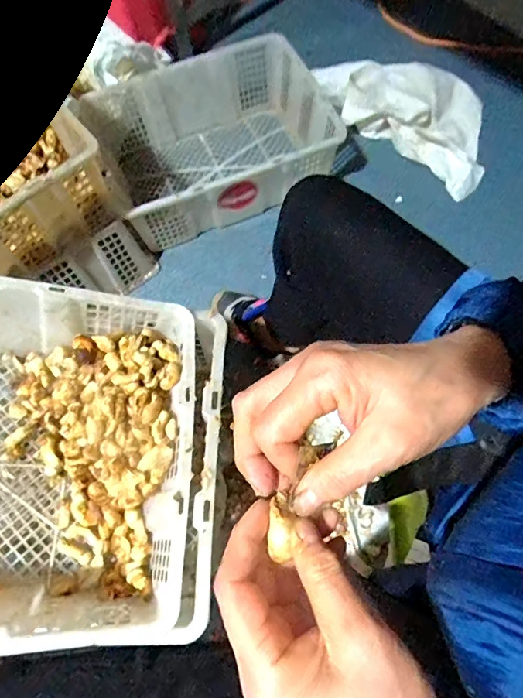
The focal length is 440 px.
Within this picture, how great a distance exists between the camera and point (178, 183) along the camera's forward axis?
38.88 inches

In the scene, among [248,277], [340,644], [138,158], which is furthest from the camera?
[138,158]

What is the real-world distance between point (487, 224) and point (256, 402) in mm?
942

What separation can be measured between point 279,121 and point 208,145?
189 millimetres

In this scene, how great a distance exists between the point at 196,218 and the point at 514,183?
655mm

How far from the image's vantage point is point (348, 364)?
0.206m

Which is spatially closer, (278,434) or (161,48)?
(278,434)

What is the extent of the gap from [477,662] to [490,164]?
104.4 cm

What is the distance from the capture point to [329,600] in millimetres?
201

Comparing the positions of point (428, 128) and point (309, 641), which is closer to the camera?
point (309, 641)

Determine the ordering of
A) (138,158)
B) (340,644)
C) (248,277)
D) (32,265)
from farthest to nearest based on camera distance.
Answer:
(138,158), (248,277), (32,265), (340,644)

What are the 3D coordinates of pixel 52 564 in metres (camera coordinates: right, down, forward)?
(-0.252, 0.259, 0.532)

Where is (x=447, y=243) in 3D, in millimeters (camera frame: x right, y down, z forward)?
(436, -248, 1037)

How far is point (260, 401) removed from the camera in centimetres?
23.2

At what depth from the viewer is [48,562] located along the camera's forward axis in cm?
53.1

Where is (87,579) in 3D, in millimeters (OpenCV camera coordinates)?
(-207, 276, 528)

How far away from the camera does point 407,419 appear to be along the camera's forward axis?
200mm

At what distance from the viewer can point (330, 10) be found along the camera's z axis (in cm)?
134.8

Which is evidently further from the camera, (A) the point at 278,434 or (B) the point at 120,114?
(B) the point at 120,114

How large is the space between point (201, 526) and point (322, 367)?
1.042 feet

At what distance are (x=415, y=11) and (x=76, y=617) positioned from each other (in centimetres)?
149.1

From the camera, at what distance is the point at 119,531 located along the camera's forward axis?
1.783ft

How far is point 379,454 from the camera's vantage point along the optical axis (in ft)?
0.655
